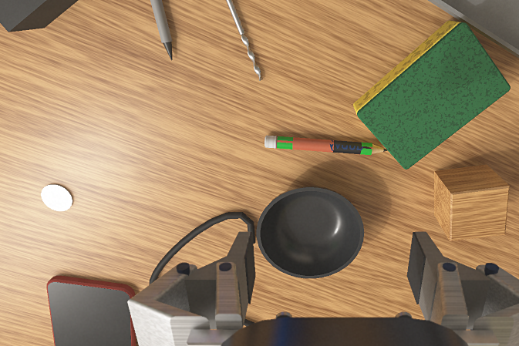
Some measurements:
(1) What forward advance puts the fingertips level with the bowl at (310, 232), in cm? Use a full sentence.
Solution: Ignoring sideways offset, the bowl at (310, 232) is ahead of the fingertips along the gripper's pointing direction by 14.0 cm.
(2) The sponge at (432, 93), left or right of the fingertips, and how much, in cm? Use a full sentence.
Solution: The sideways correction needed to align the end effector with the sponge at (432, 93) is 7.0 cm right.
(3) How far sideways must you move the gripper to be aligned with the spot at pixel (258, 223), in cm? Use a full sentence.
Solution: The lateral offset of the spot at pixel (258, 223) from the gripper fingertips is 4.8 cm left.
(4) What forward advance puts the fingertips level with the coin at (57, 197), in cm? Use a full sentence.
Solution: The axial distance from the jaws to the coin at (57, 197) is 14.1 cm.
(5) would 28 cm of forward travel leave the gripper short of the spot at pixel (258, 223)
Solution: No.
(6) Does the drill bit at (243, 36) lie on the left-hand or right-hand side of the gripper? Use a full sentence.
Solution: In the photo, the drill bit at (243, 36) is found to the left of the gripper.
